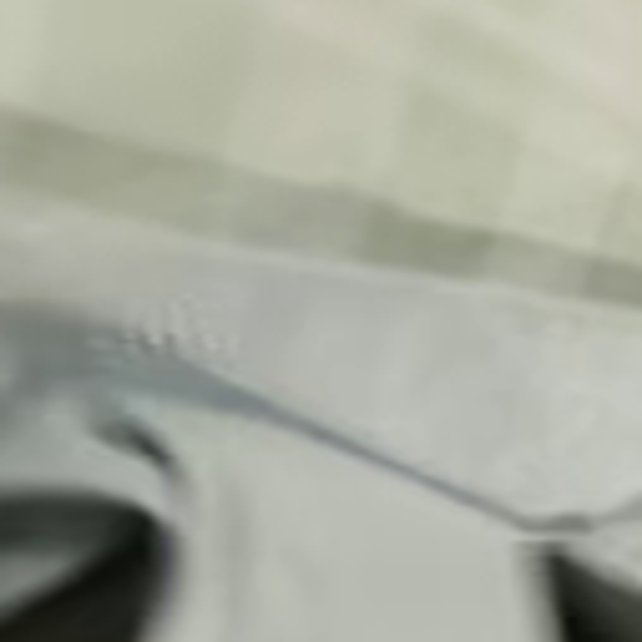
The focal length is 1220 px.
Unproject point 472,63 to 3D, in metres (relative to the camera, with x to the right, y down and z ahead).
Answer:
(0.031, -0.053, 0.253)

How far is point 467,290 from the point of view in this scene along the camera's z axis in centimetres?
26.9

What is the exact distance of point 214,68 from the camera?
213mm

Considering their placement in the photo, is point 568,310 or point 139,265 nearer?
point 139,265

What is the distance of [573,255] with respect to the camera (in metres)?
0.291

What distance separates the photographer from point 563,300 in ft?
0.958

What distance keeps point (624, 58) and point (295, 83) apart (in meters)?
0.097

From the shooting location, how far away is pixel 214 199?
8.65 inches

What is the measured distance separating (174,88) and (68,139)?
2.1 cm

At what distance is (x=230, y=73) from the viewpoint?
0.215 meters

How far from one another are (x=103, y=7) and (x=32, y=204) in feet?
0.109

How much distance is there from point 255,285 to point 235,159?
0.024 metres

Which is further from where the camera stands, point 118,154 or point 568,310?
point 568,310

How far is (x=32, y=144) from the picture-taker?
0.195 metres

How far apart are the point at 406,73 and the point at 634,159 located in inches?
3.21

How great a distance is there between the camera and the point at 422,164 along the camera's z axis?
25.1 cm

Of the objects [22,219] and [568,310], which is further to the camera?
[568,310]

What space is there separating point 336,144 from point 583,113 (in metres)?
0.075

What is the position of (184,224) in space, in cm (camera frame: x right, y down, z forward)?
(-2.4, -1.7, 21.6)

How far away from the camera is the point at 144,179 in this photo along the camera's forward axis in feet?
0.687

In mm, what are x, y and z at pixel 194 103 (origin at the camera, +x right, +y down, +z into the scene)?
(-22, -37, 212)
